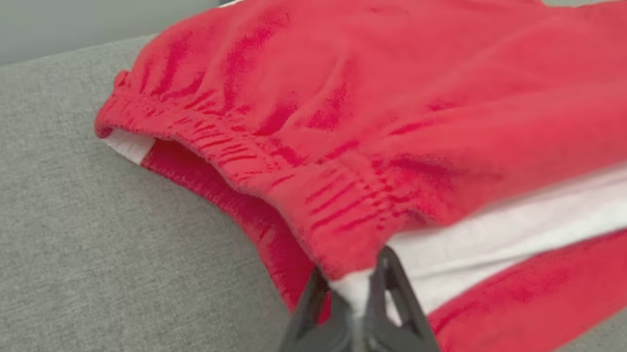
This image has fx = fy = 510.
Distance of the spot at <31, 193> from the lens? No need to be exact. 22 cm
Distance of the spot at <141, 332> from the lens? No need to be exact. 19 cm
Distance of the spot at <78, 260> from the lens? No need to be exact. 20 cm
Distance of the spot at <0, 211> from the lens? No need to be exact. 21 cm
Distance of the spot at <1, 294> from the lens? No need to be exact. 19 cm
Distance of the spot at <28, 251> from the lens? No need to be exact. 20 cm
